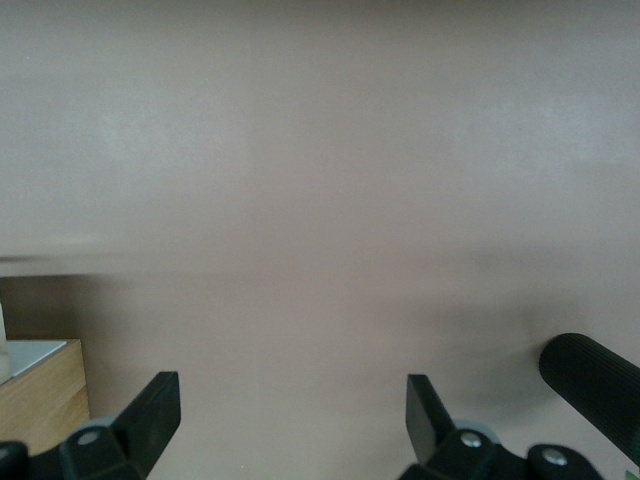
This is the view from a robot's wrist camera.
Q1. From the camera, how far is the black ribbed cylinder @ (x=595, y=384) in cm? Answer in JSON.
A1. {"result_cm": 47.4}

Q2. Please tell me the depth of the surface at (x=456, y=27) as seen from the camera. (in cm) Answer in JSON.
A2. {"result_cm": 51.0}

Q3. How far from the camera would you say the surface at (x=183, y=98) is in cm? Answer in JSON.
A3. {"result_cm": 52.3}

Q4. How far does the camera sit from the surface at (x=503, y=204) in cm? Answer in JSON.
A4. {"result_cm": 55.0}

